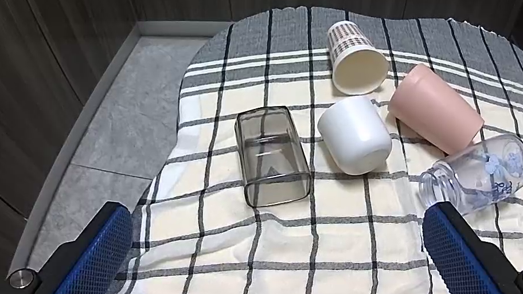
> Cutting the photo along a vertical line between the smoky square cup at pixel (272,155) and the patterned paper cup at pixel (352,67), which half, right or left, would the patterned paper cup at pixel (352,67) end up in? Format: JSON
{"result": "right"}
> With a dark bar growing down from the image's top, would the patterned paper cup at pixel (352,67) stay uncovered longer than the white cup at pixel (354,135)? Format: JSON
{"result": "no"}
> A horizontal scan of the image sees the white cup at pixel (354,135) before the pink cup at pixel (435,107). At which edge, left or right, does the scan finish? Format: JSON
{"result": "right"}
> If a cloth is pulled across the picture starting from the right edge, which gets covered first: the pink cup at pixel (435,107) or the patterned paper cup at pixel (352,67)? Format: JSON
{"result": "the pink cup"}
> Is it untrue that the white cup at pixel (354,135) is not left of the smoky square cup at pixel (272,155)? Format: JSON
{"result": "no"}
